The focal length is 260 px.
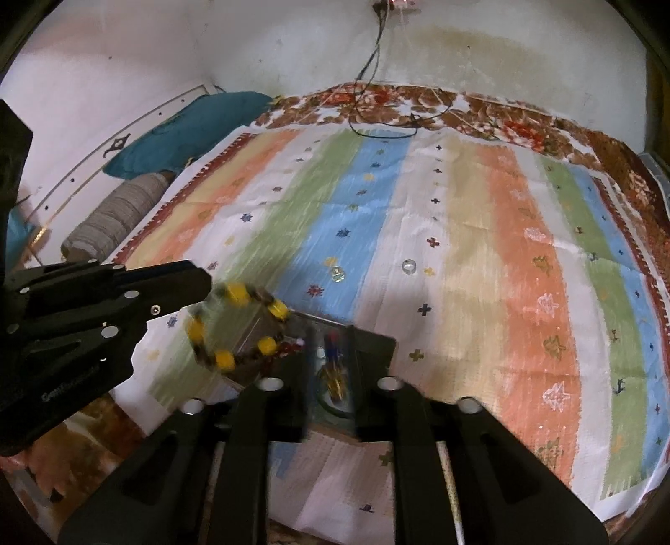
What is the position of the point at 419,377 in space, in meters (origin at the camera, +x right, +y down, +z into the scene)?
(0.088, 0.107, 0.241)

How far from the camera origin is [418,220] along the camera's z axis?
1.271ft

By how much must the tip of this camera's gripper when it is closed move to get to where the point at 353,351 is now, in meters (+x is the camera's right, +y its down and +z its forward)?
(0.006, -0.006, -0.031)

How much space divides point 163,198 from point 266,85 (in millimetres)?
735

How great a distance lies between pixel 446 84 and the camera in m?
0.69

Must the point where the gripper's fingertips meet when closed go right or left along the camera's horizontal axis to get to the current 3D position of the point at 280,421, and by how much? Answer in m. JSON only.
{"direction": "left", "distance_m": 0.017}

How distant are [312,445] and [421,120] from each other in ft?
2.73

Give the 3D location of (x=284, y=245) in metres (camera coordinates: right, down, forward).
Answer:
(-0.078, -0.045, 0.398)

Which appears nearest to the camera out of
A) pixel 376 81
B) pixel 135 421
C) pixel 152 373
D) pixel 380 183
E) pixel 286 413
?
pixel 286 413

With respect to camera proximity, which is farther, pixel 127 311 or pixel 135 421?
pixel 135 421

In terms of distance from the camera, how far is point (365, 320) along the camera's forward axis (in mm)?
298

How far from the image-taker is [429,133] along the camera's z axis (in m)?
0.61

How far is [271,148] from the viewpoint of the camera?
2.187 ft

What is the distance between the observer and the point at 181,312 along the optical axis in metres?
0.33

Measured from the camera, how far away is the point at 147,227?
1.725ft

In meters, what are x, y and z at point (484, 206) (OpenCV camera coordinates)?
(0.267, -0.119, 0.392)

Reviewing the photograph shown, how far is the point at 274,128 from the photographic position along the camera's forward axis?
2.567 feet

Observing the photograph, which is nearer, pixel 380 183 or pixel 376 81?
pixel 380 183

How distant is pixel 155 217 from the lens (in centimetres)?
54.9

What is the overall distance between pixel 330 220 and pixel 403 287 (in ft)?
0.58

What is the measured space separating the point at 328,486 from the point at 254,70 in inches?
53.81

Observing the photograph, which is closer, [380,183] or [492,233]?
[492,233]

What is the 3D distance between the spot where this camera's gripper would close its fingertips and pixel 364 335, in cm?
9.2

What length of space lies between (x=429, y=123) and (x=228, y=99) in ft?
2.53

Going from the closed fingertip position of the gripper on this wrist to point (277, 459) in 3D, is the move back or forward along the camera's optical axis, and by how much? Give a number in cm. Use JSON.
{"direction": "forward", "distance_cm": 6.6}

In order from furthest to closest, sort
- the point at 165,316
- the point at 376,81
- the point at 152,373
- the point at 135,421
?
the point at 376,81 > the point at 165,316 > the point at 152,373 > the point at 135,421

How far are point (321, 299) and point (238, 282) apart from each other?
0.13 metres
